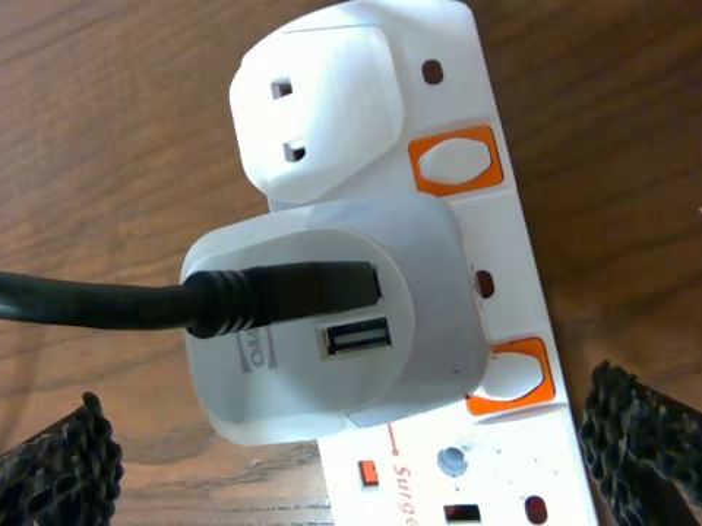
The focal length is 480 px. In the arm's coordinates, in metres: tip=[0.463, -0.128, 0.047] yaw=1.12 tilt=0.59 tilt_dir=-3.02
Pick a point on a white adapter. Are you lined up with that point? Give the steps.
White adapter: pixel (338, 329)
Going straight down, the gripper lands at: (332, 435)
Error right in the image ≈ 0.003 m
Error up in the image ≈ 0.022 m
Image right, in the arm's axes = (cos(yaw), sin(yaw)) = (cos(1.12), sin(1.12)) = (0.436, 0.900)
Image up, in the arm's axes = (-sin(yaw), cos(yaw)) = (-0.900, 0.436)
Move = error right · image right + error up · image up = 0.003 · (0.436, 0.900) + 0.022 · (-0.900, 0.436) = (-0.018, 0.012) m
Target = tip + move = (0.463, -0.128) + (-0.018, 0.012) = (0.445, -0.116) m
Distance to move = √((-0.018)² + 0.012²) = 0.022 m
Lined up (within 0.02 m)? 0.022 ≥ 0.02, so no
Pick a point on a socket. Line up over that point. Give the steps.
Socket: pixel (499, 468)
Going straight down, the gripper lands at: (332, 435)
Error right in the image ≈ 0.031 m
Error up in the image ≈ -0.013 m
Image right, in the arm's axes = (cos(yaw), sin(yaw)) = (cos(1.12), sin(1.12)) = (0.436, 0.900)
Image up, in the arm's axes = (-sin(yaw), cos(yaw)) = (-0.900, 0.436)
Move = error right · image right + error up · image up = 0.031 · (0.436, 0.900) + (-0.013) · (-0.900, 0.436) = (0.025, 0.022) m
Target = tip + move = (0.463, -0.128) + (0.025, 0.022) = (0.488, -0.106) m
Distance to move = √(0.025² + 0.022²) = 0.033 m
Lined up before moving (within 0.02 m)? 0.033 ≥ 0.02, so no
